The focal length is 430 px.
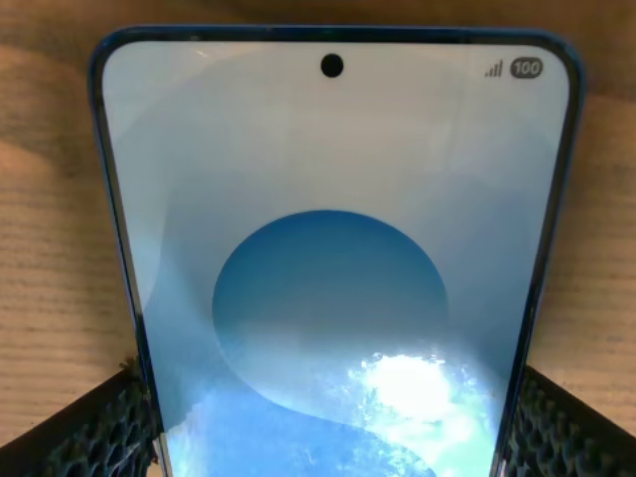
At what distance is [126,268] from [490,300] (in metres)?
0.07

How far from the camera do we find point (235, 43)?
6.4 centimetres

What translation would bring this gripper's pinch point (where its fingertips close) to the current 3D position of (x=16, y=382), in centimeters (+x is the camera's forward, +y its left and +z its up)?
(0.4, 7.1, 0.1)

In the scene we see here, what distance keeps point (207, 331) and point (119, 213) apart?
27 mm

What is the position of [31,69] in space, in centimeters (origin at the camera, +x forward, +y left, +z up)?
(7.3, 4.8, 2.8)

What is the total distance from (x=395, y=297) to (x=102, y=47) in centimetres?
6.5

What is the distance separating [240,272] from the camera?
0.254ft

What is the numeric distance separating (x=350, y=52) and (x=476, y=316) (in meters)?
0.05

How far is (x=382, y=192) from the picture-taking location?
0.232 feet

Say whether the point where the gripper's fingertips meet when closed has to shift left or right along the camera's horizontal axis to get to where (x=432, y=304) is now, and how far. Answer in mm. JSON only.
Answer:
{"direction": "right", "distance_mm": 18}

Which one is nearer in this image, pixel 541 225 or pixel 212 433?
pixel 541 225

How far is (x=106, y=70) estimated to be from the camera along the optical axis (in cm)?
6.6

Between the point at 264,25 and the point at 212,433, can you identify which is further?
the point at 212,433

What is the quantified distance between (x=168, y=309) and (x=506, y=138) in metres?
0.07

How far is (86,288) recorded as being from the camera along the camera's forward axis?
0.09 m

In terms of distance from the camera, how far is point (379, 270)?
76 mm

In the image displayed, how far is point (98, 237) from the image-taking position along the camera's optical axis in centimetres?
8.5

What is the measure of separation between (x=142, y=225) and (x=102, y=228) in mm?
14

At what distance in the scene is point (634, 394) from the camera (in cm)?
9.5

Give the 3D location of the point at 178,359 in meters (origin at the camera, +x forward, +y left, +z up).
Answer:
(0.085, 0.027, -0.024)

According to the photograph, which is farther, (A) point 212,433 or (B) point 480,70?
(A) point 212,433

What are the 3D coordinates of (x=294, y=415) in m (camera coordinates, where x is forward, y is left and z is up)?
(0.089, 0.005, -0.036)

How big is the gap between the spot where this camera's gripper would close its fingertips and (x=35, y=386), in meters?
0.07

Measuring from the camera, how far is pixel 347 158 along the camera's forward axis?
6.9cm
